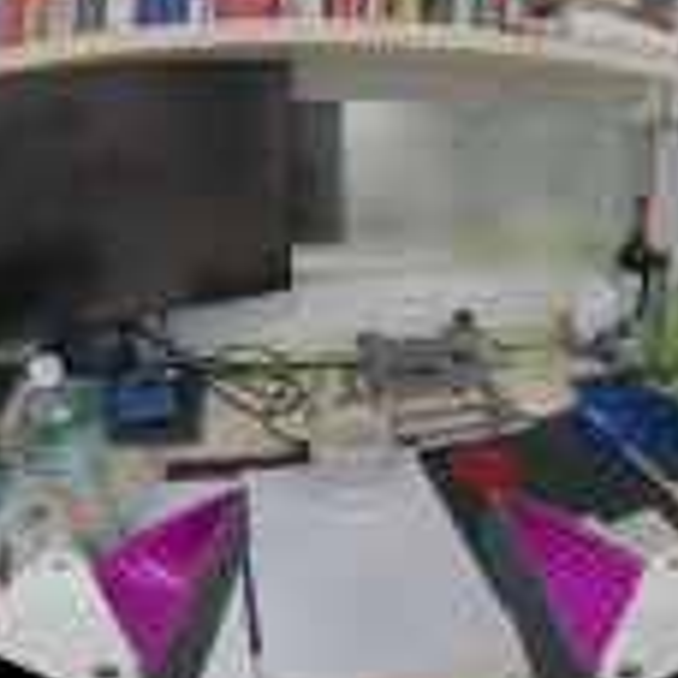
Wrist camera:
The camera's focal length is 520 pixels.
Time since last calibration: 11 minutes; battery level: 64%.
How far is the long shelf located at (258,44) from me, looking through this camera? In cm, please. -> 46.2 cm.
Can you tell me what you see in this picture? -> I see a cluttered desk with a dark monitor, a cup on white paper, a plastic bottle, cables and a metal stand, below a shelf of books, with my two gripper fingers in front.
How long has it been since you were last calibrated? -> 11 minutes
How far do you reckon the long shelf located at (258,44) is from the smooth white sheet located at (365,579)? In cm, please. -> 53.2 cm.
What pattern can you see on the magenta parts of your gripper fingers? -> They have a row of parallel ridges or stripes.
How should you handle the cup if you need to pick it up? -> Grip it gently around its sides and keep it upright in case there is something in it.
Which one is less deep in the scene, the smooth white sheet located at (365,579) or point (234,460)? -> The smooth white sheet located at (365,579).
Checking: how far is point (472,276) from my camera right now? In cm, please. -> 82.2 cm.
